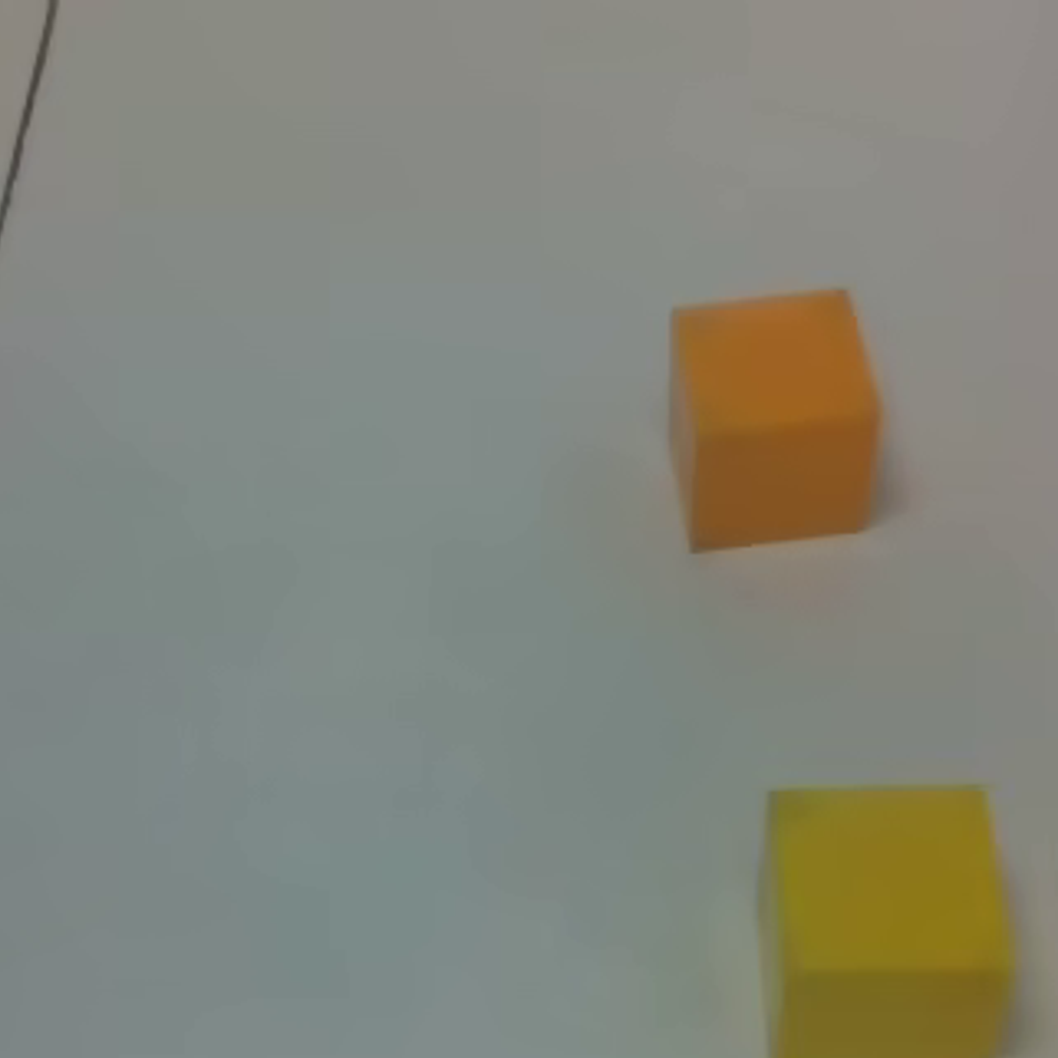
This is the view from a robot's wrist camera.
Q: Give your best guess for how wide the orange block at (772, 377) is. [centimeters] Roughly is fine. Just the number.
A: 4
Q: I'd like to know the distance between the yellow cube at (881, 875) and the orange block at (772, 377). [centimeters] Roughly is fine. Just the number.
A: 13
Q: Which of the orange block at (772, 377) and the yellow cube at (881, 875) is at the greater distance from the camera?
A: orange block
